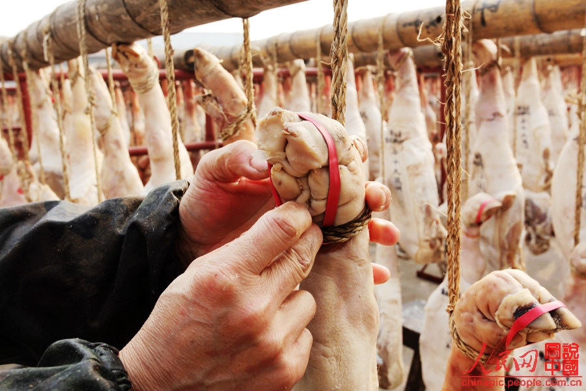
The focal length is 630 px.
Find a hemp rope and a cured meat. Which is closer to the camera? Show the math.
Hemp rope: pixel (57, 107), depth ≈ 121.7 cm
Cured meat: pixel (495, 165), depth ≈ 138.6 cm
Compare the depths: 121.7 < 138.6
Answer: hemp rope
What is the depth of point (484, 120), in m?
1.411
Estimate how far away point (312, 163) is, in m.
0.578
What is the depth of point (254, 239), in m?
0.586
